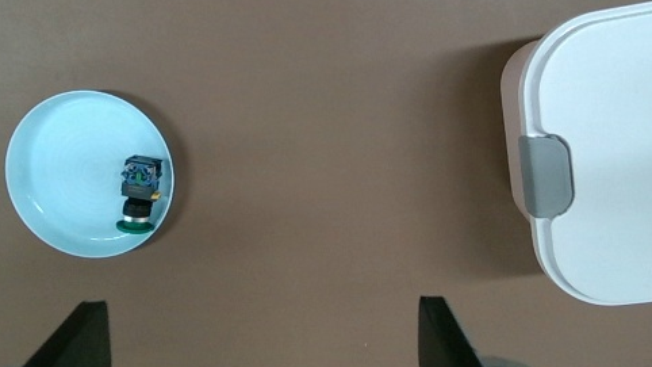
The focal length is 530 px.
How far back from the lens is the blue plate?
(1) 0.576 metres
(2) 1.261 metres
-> (1)
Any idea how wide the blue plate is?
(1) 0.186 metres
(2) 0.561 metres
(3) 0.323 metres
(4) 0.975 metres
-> (1)
